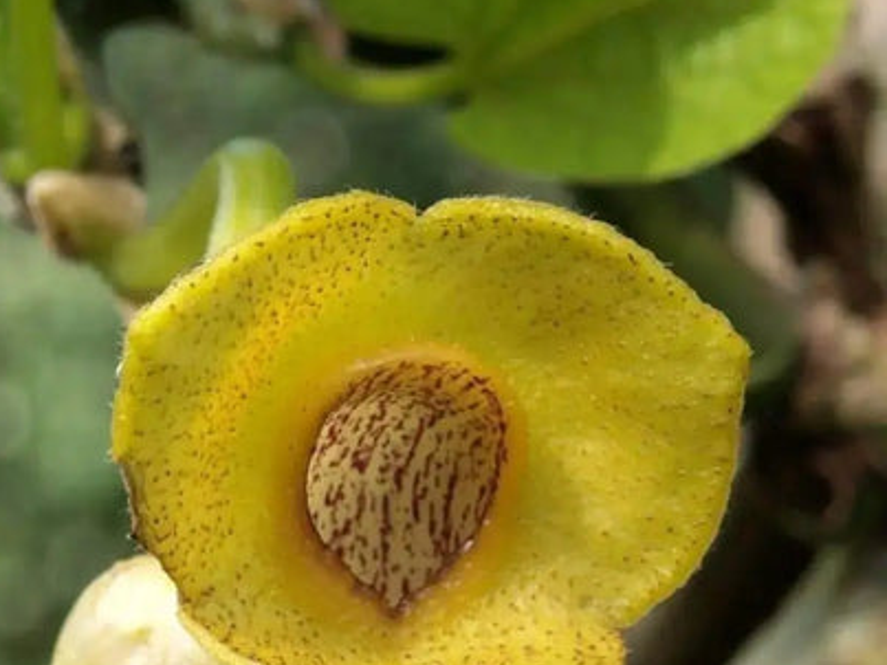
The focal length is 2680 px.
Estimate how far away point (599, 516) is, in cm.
14.0
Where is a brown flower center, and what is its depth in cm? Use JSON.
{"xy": [406, 474], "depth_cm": 14.6}
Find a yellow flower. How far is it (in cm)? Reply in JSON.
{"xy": [430, 454], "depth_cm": 14.5}
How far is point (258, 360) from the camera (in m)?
0.13
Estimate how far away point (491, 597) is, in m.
0.14
